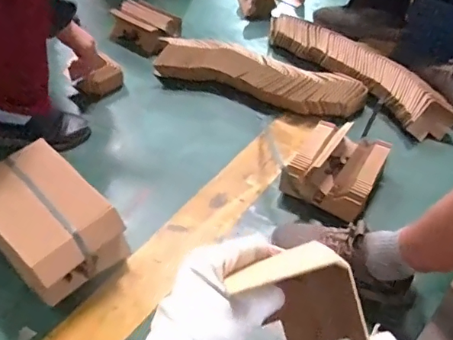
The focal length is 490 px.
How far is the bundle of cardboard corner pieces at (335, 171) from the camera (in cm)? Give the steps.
Edges: (351, 121), (313, 205)
True span ~ 19.1 cm
Span in the image = sqrt((351 - 313)**2 + (205 - 121)**2) = 92 px
Depth = focal length * true span / span in the image = 490 * 19.1 / 92 = 101.7 cm
